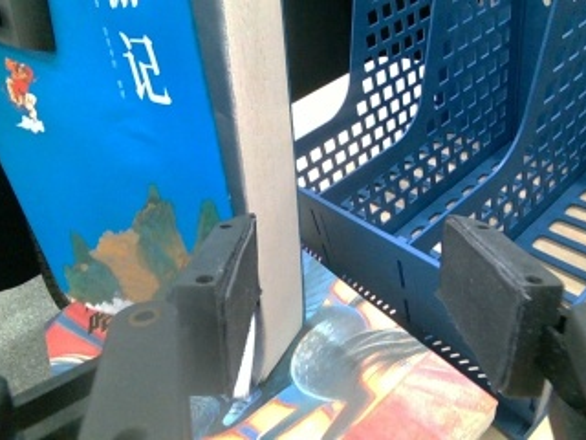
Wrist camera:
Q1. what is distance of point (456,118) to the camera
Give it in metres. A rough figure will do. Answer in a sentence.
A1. From the lens, point (456,118) is about 0.33 m away.

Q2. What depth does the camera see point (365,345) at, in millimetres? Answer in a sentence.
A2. The z-distance from the camera to point (365,345) is 202 mm.

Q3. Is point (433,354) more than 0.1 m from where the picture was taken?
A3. Yes

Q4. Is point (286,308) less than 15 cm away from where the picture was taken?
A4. No

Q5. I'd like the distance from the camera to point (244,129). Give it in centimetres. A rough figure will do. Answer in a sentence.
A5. Point (244,129) sits 14 cm from the camera.

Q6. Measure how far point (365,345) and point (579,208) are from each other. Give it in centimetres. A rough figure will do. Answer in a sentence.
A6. Point (365,345) and point (579,208) sit about 24 cm from each other.

